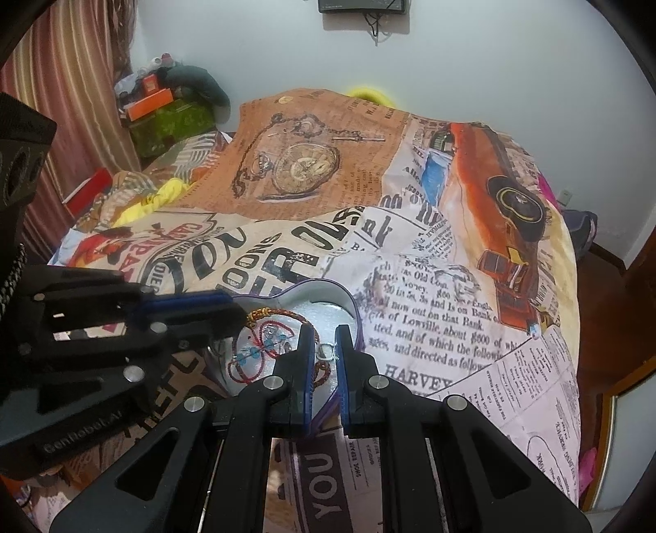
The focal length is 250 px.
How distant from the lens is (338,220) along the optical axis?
30.9 cm

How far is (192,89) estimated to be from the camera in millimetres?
1093

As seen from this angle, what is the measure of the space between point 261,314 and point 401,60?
1.29 meters

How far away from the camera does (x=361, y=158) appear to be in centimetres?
40.8

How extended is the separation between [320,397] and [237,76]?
1.71m

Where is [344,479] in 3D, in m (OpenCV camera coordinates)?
(0.014, 0.121, 0.110)

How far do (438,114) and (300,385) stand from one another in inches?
52.96

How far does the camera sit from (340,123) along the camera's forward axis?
0.47 m

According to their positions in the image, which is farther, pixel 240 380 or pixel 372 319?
pixel 372 319

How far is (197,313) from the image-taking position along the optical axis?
0.10m

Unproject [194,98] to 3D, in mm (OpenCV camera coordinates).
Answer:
(-778, -1074, 1162)

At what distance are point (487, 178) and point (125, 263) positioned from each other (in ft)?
2.08

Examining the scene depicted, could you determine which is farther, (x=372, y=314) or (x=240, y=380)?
(x=372, y=314)

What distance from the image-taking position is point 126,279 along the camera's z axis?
0.734 feet

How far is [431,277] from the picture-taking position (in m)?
0.20

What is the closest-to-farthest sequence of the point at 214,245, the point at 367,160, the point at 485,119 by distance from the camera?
the point at 214,245 < the point at 367,160 < the point at 485,119

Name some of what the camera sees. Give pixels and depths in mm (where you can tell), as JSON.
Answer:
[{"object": "newspaper-print spread", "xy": [431, 262], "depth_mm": 214}, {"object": "silver ring", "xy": [325, 351]}, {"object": "wall", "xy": [362, 58], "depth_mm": 896}, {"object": "striped curtain", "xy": [60, 94]}]

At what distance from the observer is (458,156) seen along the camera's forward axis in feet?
1.52
